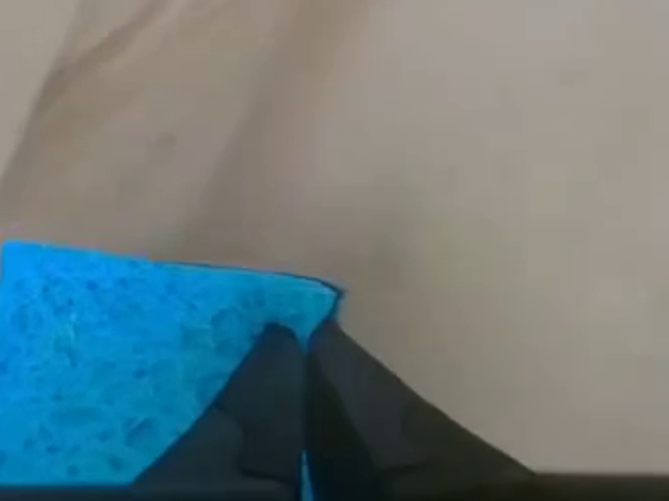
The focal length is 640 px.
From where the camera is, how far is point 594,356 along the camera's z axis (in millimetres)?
139

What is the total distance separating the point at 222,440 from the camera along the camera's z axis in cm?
6.4

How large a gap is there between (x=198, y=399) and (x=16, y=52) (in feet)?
0.30

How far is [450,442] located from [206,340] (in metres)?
0.06

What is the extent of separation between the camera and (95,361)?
0.360ft

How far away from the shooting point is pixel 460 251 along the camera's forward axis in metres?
0.14

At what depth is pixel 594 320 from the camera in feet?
0.46

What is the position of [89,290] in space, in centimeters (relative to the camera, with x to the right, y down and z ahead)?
(-4.5, 0.7, 11.1)

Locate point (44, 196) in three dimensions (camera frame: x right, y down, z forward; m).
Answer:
(-0.066, -0.012, 0.137)

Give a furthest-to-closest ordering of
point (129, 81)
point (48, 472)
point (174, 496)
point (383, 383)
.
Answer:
point (129, 81) > point (48, 472) > point (383, 383) > point (174, 496)

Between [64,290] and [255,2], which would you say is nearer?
[64,290]

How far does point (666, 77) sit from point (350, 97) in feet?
0.21

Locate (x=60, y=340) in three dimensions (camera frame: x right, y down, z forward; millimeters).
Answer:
(-50, 16, 110)

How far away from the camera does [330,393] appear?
0.08m

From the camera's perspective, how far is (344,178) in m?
0.14

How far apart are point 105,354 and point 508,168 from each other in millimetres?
89

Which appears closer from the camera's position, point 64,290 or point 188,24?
point 64,290

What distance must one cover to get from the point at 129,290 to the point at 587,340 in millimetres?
93

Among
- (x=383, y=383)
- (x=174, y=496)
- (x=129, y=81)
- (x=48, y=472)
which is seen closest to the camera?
(x=174, y=496)

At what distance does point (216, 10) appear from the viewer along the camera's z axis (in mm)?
139

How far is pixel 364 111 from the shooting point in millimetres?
139

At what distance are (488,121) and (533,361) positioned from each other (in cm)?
5.1

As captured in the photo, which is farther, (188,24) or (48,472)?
(188,24)
